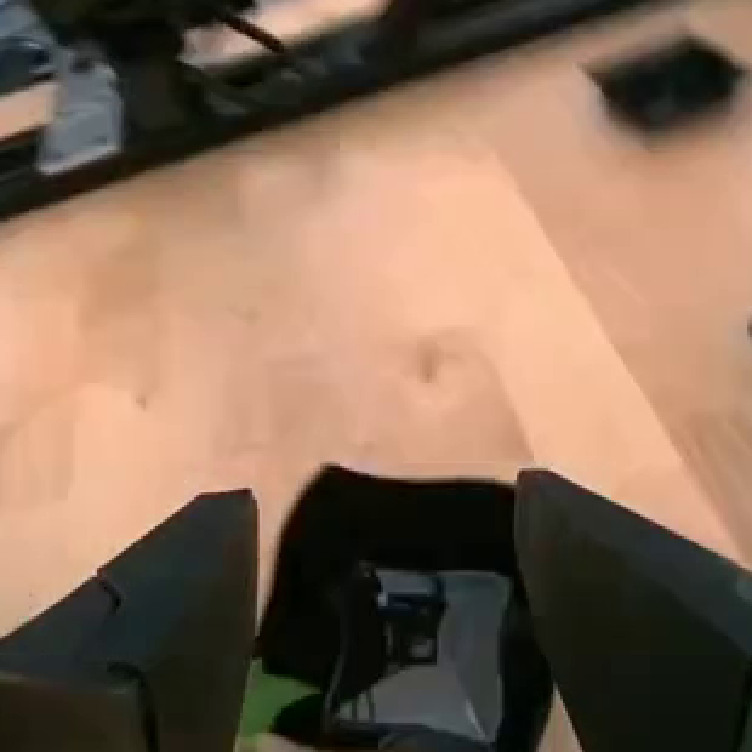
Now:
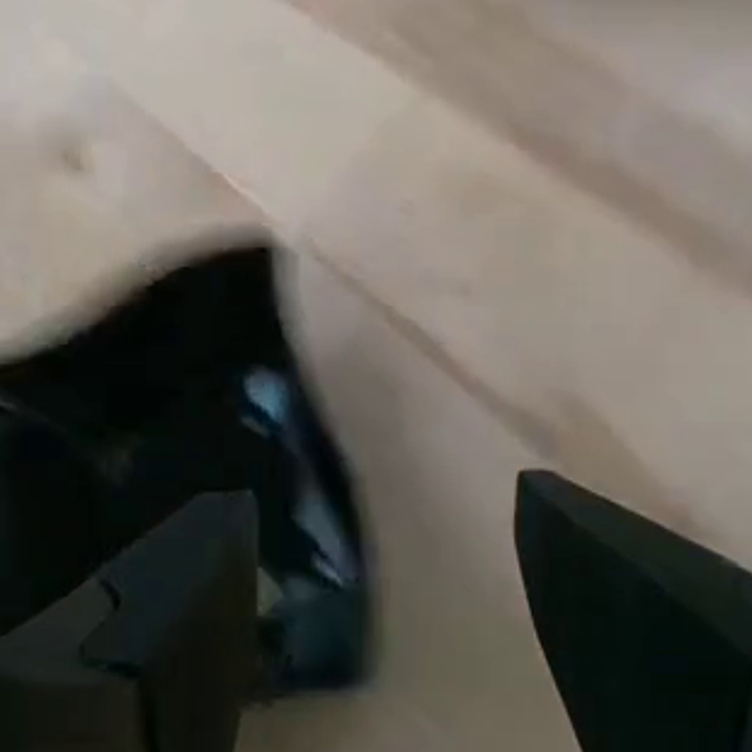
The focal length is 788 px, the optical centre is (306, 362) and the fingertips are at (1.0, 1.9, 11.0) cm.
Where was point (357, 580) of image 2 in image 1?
out of view
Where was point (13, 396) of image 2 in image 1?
[335, 493]
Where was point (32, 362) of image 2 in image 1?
[356, 476]
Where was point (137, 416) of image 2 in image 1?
[409, 559]
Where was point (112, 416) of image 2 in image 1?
[395, 554]
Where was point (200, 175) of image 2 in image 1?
[513, 435]
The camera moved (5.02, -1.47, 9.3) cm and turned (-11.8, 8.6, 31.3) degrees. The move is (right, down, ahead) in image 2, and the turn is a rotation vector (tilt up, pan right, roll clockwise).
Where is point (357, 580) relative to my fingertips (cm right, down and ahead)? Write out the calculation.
Same point in image 1: out of view, so can't triangulate
Estimated depth ≈ 15.3 cm
Right of the camera = (x - centre x) · depth / focal length = (357 - 306) · 15.3 / 788 = 1.0 cm
Down from the camera = (y - centre y) · depth / focal length = (580 - 362) · 15.3 / 788 = 4.2 cm
From the fingertips = (right, down, depth) - fingertips = (1.0, 4.2, 15.3) - (1.0, 1.9, 11.0) = (0.0, 2.3, 4.3) cm
Between the fingers? no
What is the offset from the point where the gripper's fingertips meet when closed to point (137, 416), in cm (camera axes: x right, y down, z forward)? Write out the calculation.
Same point in image 1: (409, 559)
Lens distortion: small
Corrected for the turn = (409, 559) rotated by (11.8, -8.6, -31.3) degrees = (336, 351)
Parallax in x = 336 - 137 = 199 px
Pixels from centre = 336 - 306 = 30 px
Depth = (focal length · move right - pixels from centre · move ahead) / parallax = (788 · 5.02 - 30 · 9.3) / 199 = (3955.76 - 279) / 199 = 3676.76 / 199 = 18.5 cm
Right of the camera = (x - centre x) · depth / focal length = (137 - 306) · 18.5 / 788 = -4.0 cm
Down from the camera = (y - centre y) · depth / focal length = (416 - 362) · 18.5 / 788 = 1.3 cm
From the fingertips = (right, down, depth) - fingertips = (-4.0, 1.3, 18.5) - (1.0, 1.9, 11.0) = (-5.0, -0.6, 7.5) cm
Between the fingers? no
